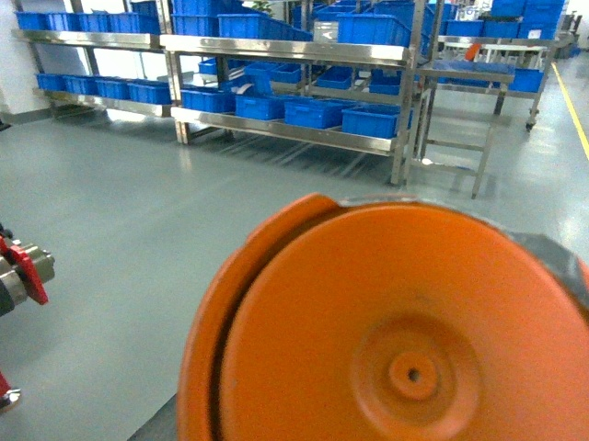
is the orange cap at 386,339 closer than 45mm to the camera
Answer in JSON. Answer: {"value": false}
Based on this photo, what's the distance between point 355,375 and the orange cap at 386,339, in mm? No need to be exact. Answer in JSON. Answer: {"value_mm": 14}
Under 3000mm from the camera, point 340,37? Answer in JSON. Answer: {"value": true}
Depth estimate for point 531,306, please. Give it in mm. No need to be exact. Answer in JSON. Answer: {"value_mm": 103}
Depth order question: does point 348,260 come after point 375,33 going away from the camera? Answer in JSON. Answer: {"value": false}
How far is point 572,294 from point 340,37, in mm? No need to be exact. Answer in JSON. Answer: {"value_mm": 2454}
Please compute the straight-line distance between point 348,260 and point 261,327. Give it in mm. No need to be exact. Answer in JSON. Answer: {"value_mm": 33}
